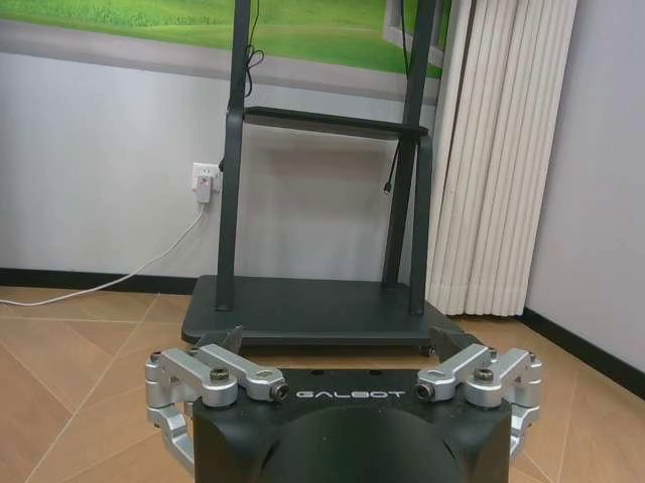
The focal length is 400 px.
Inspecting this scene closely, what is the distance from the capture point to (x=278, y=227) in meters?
1.315

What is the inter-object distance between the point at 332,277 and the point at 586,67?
100.2cm

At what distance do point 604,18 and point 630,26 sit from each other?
9.6 cm

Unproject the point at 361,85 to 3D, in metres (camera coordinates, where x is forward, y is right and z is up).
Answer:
(1.257, 0.141, 0.512)

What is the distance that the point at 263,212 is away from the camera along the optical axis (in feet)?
4.255

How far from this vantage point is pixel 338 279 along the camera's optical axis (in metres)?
1.386

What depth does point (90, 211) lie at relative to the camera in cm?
122.1

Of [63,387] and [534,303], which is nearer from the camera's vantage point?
[63,387]

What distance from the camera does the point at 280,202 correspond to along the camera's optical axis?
1299mm

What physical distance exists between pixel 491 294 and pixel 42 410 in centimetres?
123.5

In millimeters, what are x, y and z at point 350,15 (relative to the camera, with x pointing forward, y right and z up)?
(1206, 102, 707)

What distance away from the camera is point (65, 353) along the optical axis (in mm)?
881

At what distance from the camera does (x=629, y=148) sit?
101.5cm

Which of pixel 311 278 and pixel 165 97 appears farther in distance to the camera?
pixel 311 278

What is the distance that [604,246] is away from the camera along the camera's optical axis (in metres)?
1.076

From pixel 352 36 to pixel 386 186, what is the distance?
483 mm

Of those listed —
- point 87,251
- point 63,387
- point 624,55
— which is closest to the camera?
point 63,387

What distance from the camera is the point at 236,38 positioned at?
1.048 m

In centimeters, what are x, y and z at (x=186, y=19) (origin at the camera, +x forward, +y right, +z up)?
(114.4, -38.0, 66.0)

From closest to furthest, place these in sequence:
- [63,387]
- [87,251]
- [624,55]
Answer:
[63,387], [624,55], [87,251]

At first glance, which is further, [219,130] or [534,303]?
[534,303]

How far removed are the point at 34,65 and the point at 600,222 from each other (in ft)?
5.423

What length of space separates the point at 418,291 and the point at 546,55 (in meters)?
0.810
